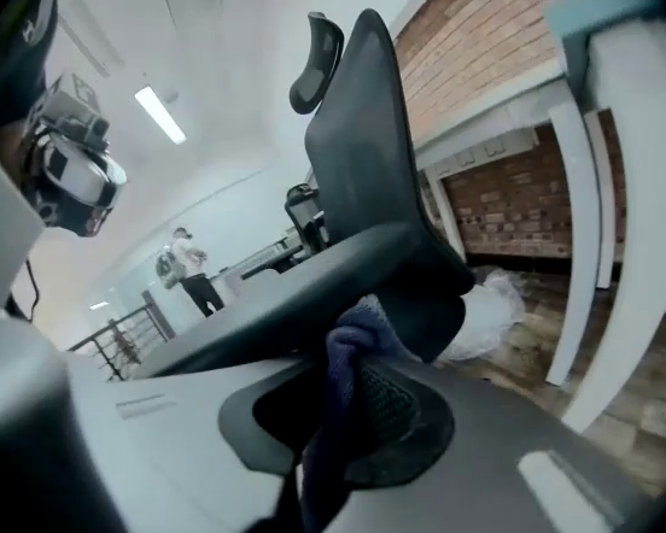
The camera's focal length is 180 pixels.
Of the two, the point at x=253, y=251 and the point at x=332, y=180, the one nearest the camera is the point at x=332, y=180.
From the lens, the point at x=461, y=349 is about fifty-eight centimetres away.
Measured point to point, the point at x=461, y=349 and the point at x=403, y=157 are seventy-one centimetres apart.
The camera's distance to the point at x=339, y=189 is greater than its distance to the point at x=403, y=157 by twenty-four centimetres.
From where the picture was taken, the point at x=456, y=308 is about twenty-six centimetres away.
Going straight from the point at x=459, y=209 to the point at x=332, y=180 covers eighty-five centimetres.
